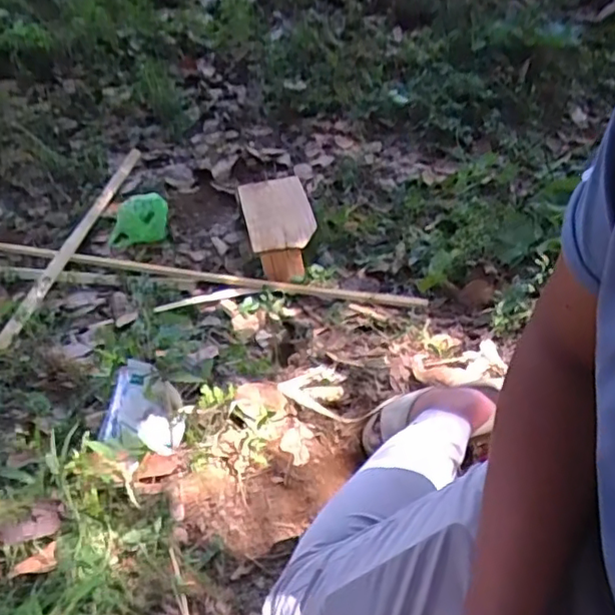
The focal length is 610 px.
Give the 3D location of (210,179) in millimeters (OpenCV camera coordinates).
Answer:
(-330, -436, 2085)

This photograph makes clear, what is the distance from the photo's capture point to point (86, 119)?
7.604ft

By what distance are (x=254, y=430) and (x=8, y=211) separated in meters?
1.416

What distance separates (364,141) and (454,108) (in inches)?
13.92

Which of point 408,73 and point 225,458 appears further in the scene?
point 408,73

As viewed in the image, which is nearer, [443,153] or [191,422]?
[191,422]

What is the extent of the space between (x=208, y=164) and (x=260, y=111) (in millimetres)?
374

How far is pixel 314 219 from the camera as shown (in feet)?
5.649

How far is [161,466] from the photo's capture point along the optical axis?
1092 millimetres

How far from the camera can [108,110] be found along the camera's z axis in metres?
2.354

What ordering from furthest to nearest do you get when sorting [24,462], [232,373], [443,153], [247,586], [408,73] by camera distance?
1. [408,73]
2. [443,153]
3. [232,373]
4. [24,462]
5. [247,586]

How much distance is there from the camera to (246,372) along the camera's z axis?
4.336 feet

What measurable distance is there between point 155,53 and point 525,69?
1.509 meters

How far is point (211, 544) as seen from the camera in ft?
2.812

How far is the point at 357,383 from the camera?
1.210 meters

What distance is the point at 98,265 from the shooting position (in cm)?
180.4

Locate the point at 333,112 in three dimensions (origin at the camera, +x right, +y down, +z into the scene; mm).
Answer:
(95, -726, 2279)

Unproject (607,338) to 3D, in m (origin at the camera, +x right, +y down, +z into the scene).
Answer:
(0.176, 0.018, 0.358)

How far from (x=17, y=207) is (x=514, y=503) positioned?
201.5cm

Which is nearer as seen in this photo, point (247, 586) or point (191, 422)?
point (247, 586)

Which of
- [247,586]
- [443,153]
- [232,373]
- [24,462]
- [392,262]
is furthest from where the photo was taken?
[443,153]

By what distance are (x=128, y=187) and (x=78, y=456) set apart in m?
1.473

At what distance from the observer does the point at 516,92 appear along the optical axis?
7.432ft
